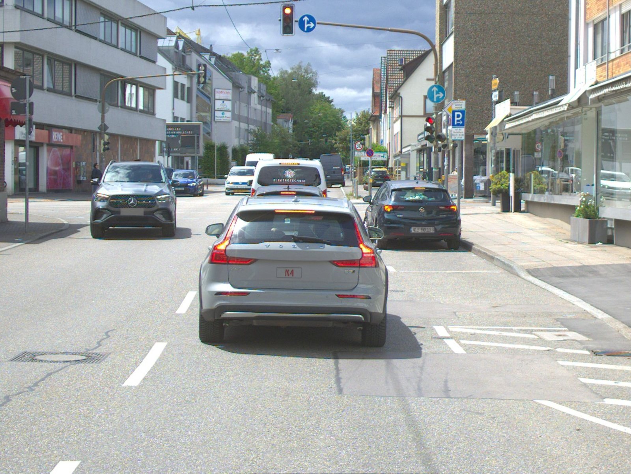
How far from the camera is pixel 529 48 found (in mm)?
59751

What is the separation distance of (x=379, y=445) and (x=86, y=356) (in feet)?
16.0

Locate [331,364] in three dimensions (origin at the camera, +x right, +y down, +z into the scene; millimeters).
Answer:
(145, 1150, 12278)

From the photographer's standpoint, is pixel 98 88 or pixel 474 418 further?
pixel 98 88

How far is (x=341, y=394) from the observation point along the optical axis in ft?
34.0

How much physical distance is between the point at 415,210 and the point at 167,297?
1087 cm

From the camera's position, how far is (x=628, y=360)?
13.1 metres

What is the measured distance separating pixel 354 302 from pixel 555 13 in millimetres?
49333

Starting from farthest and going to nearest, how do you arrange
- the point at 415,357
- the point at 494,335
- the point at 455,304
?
the point at 455,304 > the point at 494,335 > the point at 415,357

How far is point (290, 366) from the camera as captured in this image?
39.6ft

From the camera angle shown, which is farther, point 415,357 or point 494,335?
point 494,335

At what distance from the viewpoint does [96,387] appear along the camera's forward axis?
10425mm

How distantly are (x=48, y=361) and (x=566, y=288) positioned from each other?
10330mm

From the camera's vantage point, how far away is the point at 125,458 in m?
7.78

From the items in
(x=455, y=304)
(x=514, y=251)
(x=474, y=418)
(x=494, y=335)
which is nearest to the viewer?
(x=474, y=418)

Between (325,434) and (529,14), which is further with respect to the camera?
(529,14)

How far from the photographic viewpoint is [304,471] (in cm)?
748

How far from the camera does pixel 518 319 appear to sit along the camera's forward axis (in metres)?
16.5

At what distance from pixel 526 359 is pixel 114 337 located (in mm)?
4187

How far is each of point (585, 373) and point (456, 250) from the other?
1659 centimetres

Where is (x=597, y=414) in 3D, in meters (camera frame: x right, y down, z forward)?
(2.03, 1.27, 9.69)

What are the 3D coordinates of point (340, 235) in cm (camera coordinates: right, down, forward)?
(27, -1, 1441)

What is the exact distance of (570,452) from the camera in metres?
8.18
